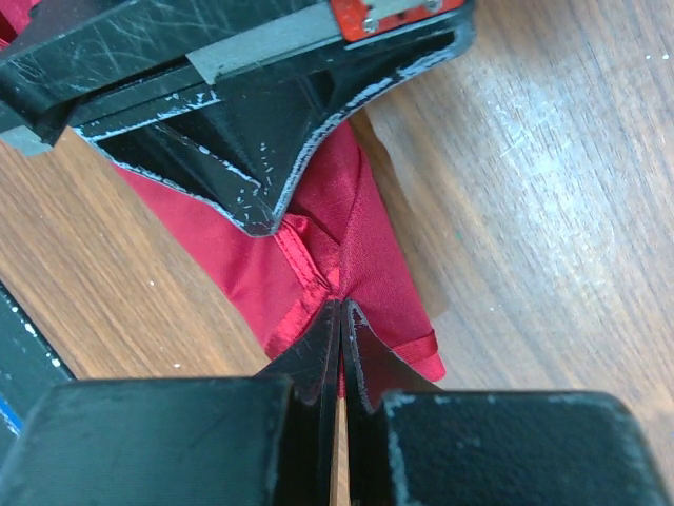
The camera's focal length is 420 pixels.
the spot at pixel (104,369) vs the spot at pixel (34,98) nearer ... The spot at pixel (34,98)
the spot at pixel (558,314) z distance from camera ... 18 cm
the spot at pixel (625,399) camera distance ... 18 cm
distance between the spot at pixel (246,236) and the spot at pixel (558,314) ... 14 cm
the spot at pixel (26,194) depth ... 21 cm
